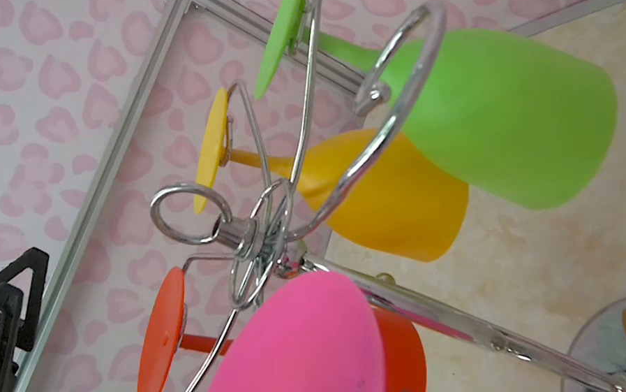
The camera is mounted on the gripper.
depth from camera for point 619,37
A. 25.9cm
B. 46.2cm
C. 14.6cm
D. 82.2cm
Answer: B
Along the viewing direction, how far away is point 452,114?
A. 14.1cm
B. 22.9cm
C. 37.3cm
Answer: B
Compute the depth of point 26,6 in camera coordinates.
A. 70.6cm
B. 102.8cm
Answer: A
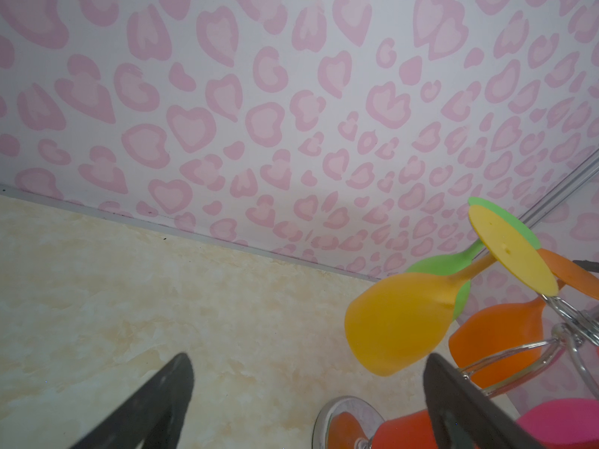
depth from camera for point 444,170
A. 83.8cm
B. 58.1cm
Answer: B
Along the viewing direction, how far away is point 350,421?
A. 20.5cm
B. 36.8cm
Answer: B
Compute the depth of point 415,383 in camera coordinates.
A. 51.5cm
B. 92.1cm
Answer: A
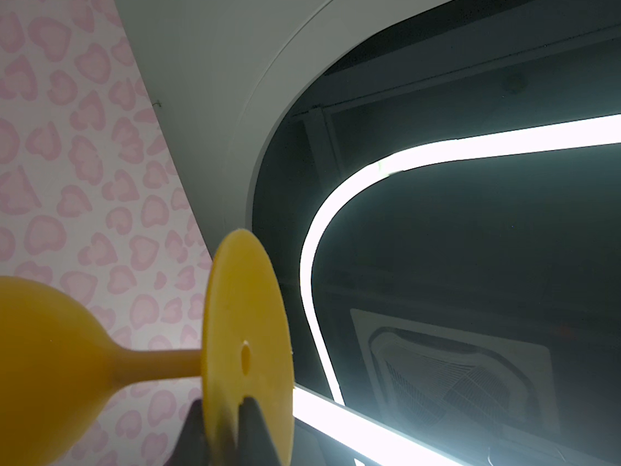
depth from camera for point 594,38
A. 109.3cm
B. 162.1cm
Answer: B
Along the viewing direction, how far away is point 430,333?
A. 372.6cm
B. 235.4cm
C. 148.8cm
Answer: B
Compute the depth of point 517,280 in camera coordinates.
A. 375.0cm
B. 214.1cm
Answer: B
